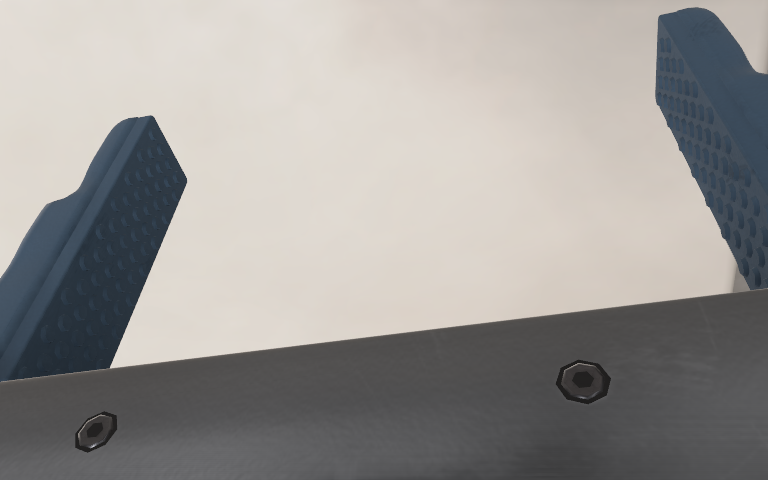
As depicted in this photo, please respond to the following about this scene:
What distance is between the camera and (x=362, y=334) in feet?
1.539

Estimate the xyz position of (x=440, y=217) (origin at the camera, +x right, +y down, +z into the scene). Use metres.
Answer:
(0.033, -0.013, 0.394)

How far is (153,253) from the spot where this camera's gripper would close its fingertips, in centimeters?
6.3

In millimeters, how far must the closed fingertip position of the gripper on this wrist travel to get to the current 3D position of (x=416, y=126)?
203

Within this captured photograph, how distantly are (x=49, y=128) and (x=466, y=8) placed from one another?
0.754 ft

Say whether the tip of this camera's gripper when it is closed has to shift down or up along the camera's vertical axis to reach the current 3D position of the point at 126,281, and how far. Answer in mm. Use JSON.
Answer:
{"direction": "down", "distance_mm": 39}

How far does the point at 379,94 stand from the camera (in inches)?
13.39

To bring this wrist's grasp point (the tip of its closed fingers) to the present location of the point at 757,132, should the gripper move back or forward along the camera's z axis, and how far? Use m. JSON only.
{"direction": "back", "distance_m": 0.050}

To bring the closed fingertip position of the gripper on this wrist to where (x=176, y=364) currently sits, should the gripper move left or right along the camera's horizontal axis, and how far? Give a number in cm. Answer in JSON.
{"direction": "left", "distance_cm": 2.6}

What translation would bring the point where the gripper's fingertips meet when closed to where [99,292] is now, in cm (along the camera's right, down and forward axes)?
(-5.6, 4.0, -2.6)

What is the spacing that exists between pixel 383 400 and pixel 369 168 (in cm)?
31.1

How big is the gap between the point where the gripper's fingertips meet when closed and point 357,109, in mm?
199

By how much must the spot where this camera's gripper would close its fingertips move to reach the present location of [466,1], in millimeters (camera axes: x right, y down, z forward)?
(35, -78, 154)

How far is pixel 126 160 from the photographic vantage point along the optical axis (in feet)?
0.465

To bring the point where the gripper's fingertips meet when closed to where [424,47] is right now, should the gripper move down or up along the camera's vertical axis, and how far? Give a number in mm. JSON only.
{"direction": "up", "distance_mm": 62}

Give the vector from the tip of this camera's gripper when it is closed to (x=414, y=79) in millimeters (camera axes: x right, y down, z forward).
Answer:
(12, -49, 182)

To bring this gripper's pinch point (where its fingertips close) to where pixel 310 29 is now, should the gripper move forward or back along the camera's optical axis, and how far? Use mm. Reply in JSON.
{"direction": "forward", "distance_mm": 167}

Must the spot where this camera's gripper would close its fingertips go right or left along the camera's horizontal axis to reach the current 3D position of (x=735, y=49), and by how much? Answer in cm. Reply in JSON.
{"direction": "right", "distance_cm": 5.9}

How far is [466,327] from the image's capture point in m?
0.070

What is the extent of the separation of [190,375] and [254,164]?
309 mm
